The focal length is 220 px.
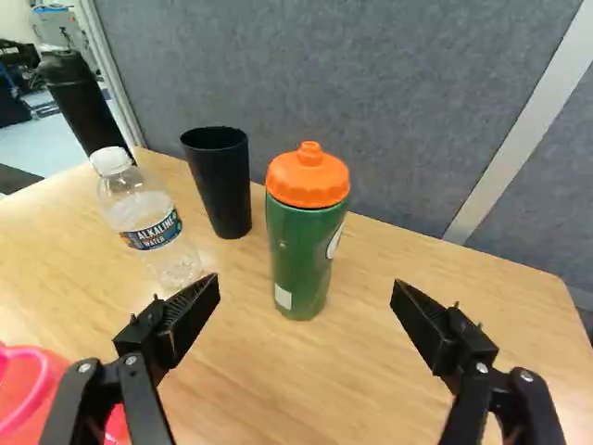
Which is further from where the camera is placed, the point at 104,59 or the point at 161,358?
the point at 104,59

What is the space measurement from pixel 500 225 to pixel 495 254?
7.0 cm

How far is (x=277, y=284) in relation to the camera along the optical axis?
0.249m

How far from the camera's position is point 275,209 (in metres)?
0.180

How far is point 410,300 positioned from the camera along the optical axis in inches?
5.99

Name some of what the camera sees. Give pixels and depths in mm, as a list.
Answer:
- black cup [218,180]: 305 mm
- worktop [305,399]: 232 mm
- green bottle [309,246]: 193 mm

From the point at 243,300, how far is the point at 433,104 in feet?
1.317

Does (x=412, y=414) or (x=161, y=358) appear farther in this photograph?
(x=412, y=414)

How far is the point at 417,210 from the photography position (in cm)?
44.4

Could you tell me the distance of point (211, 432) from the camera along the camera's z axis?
207mm

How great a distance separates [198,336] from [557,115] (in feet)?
1.778

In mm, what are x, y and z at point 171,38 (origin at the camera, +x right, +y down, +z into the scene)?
(-264, -380, 427)

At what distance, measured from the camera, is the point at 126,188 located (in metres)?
0.209

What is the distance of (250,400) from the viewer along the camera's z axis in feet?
0.748

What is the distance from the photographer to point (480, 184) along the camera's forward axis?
0.366 metres

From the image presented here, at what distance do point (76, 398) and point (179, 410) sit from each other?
17.9 cm

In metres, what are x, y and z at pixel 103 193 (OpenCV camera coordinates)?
(-0.190, -0.036, 0.205)

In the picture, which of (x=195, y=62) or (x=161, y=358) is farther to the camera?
(x=195, y=62)
